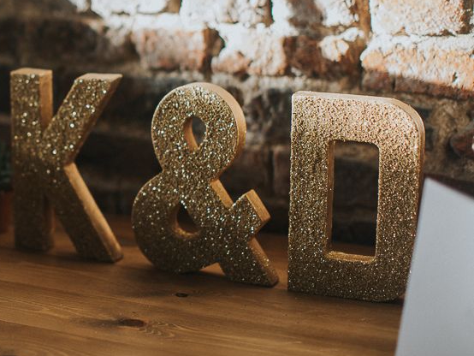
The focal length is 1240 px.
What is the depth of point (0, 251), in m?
1.370
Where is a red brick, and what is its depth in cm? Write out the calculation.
Pixel: (417, 8)
Opposite edges: (370, 4), (468, 13)
Apparent size = √((468 − 370)² + (13 − 4)²) = 98 px
Real size ≈ 10.6 cm
Distance = focal length × real size / apparent size = 1240 × 10.6 / 98 = 134.1 cm
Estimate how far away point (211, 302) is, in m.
1.241
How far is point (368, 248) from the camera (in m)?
1.397
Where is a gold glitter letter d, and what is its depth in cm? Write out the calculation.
Pixel: (318, 193)
Opposite edges: (349, 298), (356, 96)
Apparent size = √((356 − 349)² + (298 − 96)²) = 202 px
Real size ≈ 20.2 cm
Distance = focal length × real size / apparent size = 1240 × 20.2 / 202 = 124.0 cm
